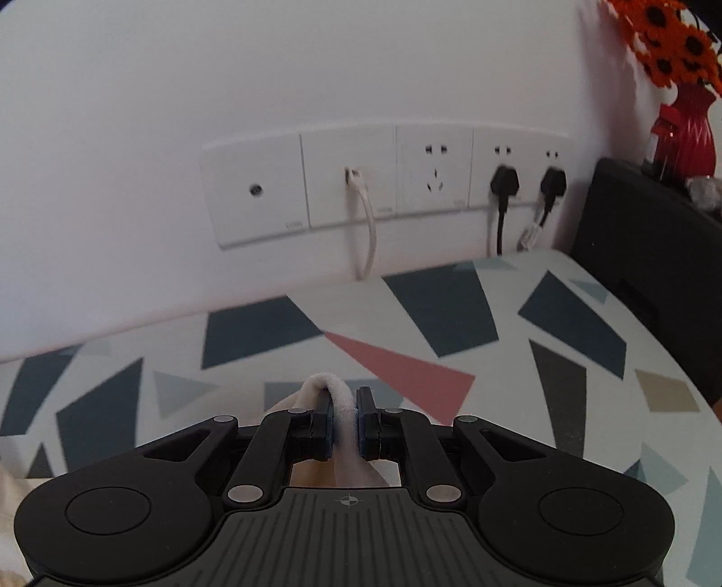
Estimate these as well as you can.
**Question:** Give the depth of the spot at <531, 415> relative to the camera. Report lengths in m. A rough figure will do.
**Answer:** 0.21 m

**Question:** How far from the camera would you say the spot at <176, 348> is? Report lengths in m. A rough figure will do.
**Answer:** 0.28 m

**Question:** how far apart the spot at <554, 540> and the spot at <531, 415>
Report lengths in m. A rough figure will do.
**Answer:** 0.21 m

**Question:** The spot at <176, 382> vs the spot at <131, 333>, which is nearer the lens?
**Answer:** The spot at <176, 382>

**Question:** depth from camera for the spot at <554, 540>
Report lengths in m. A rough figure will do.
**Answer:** 0.04 m

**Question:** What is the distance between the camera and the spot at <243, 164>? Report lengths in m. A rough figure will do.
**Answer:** 0.25 m

